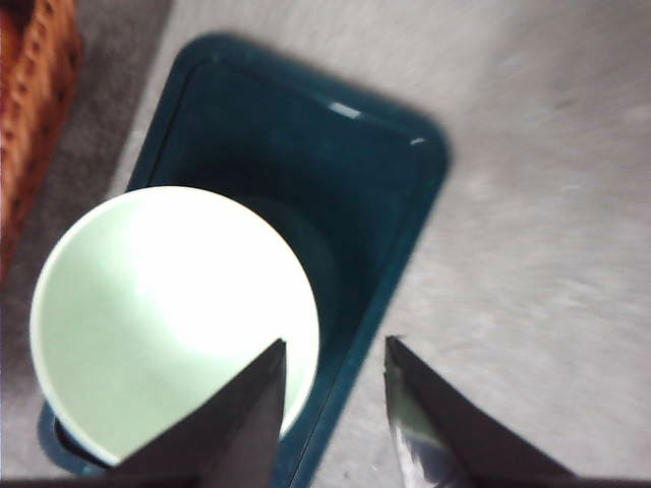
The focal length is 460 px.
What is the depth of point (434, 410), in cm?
8.6
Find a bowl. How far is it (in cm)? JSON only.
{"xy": [173, 322], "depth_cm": 25.8}
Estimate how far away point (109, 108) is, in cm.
26.4
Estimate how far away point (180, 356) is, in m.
0.26
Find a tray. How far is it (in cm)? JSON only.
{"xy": [366, 204], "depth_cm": 25.4}
